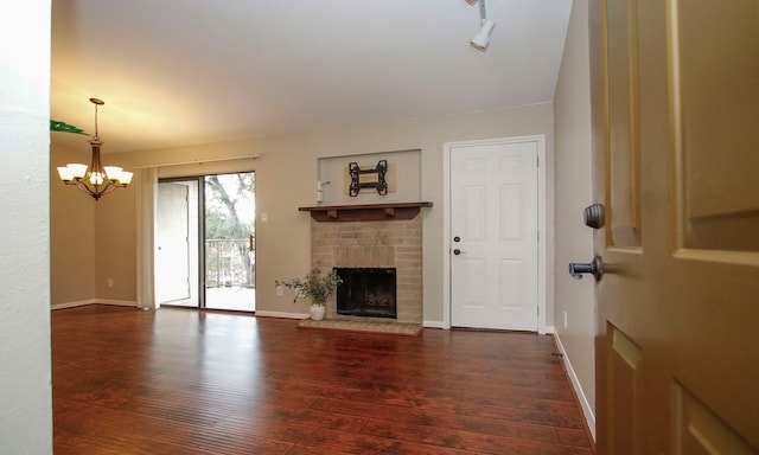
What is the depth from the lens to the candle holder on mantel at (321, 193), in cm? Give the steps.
Edges: (327, 180), (318, 203)
Actual size across the view ≈ 32.3 cm
Apparent size = √((327 − 318)² + (203 − 180)²) = 25 px
Focal length ≈ 340 px
Depth = focal length × actual size / apparent size = 340 × 32.3 / 25 = 439.3 cm
